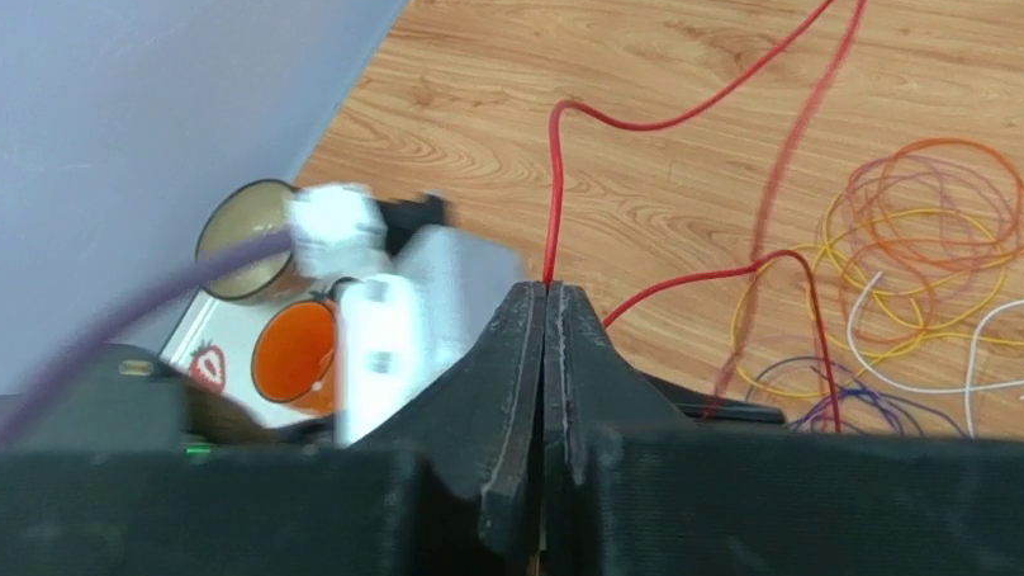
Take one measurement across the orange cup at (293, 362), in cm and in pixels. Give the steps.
True span ≈ 8.9 cm
Endpoints: (292, 406), (295, 303)
Apparent span = √((295 − 292)² + (406 − 303)²) = 103 px
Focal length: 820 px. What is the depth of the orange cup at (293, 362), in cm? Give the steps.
Depth = focal length × true span / apparent span = 820 × 8.9 / 103 = 70.9 cm
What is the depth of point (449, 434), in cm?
8.0
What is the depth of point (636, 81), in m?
0.788
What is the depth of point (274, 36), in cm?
90.7
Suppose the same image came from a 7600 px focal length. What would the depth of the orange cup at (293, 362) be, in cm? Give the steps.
Depth = focal length × true span / apparent span = 7600 × 8.9 / 103 = 656.7 cm
